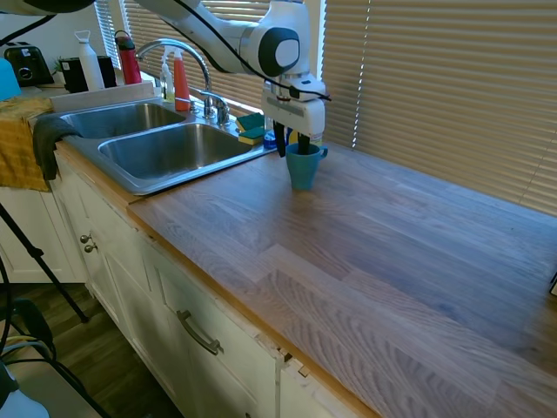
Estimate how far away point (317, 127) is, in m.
0.718
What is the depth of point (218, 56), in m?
0.657
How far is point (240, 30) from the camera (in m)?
0.620
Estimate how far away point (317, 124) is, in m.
0.714
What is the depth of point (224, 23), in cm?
64.6
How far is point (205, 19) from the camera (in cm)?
60.8
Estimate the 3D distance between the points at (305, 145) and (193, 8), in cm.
38.1
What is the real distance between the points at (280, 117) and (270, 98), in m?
0.056
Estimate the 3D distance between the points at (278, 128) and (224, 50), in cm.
24.2
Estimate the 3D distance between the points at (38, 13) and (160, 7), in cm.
15.1
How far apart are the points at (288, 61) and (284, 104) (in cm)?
14.4
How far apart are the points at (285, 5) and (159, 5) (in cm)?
27.3
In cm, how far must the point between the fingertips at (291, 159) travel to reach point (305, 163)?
5.0
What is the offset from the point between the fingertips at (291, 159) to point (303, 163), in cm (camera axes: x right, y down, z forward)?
2.5, 1.4, -4.1
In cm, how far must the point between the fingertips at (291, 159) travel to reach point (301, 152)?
6.8
